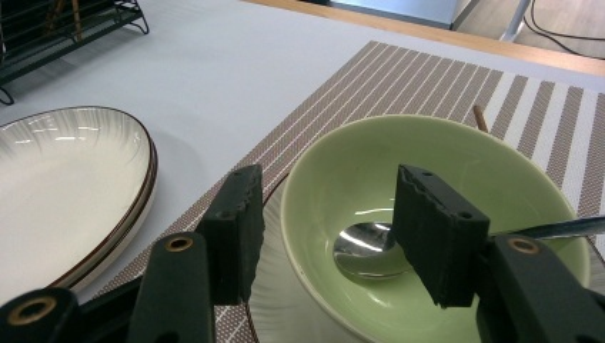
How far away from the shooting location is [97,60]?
40.2 cm

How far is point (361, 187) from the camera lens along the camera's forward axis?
0.624 feet

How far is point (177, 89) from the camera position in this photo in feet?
1.122

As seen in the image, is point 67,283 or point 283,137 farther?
point 283,137

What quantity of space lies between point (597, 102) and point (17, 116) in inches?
22.56

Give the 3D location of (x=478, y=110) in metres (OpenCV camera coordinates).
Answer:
(0.129, -0.043, 0.225)

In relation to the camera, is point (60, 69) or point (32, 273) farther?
point (60, 69)

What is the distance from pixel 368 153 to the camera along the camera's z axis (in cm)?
18.0

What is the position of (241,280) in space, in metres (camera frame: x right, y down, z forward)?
(-0.015, 0.027, 0.077)

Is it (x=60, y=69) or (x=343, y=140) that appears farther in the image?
(x=60, y=69)

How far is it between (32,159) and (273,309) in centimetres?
24.8

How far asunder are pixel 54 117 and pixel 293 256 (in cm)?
26.3

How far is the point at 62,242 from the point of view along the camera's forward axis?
21.0cm

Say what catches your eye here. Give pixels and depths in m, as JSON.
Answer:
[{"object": "green bowl", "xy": [480, 172], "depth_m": 0.161}, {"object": "metal spoon", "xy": [367, 250], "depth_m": 0.167}]

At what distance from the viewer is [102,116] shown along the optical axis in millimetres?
260

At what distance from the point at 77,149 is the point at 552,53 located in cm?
52.2

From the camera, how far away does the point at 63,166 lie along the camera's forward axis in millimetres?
255

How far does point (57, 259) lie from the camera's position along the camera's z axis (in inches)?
7.91
